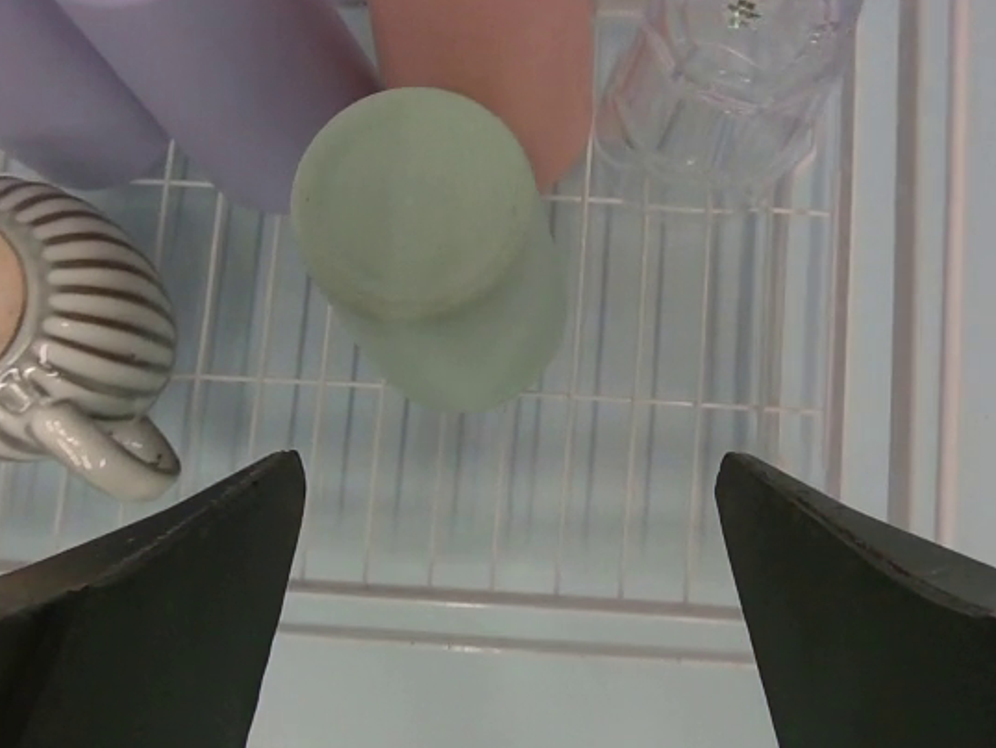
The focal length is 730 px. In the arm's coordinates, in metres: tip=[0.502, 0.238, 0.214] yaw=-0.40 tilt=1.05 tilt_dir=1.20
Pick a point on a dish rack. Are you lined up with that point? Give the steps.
Dish rack: at (545, 523)
Going straight down, the gripper lands at: (535, 487)
Gap right in the image ≈ 0.004 m
Gap up in the image ≈ -0.016 m
Image right, in the arm's axes = (cos(yaw), sin(yaw)) = (cos(-0.40), sin(-0.40)) = (0.921, -0.389)
Image up, in the arm's axes = (-sin(yaw), cos(yaw)) = (0.389, 0.921)
Move = gap right * image right + gap up * image up = 0.004 * (0.921, -0.389) + (-0.016) * (0.389, 0.921) = (-0.003, -0.016) m
New position = tip + move = (0.502, 0.238) + (-0.003, -0.016) = (0.499, 0.222) m
Length of the move = sqrt((-0.003)^2 + (-0.016)^2) = 0.016 m
Lined up (within 0.02 m)? 0.016 < 0.02, so yes
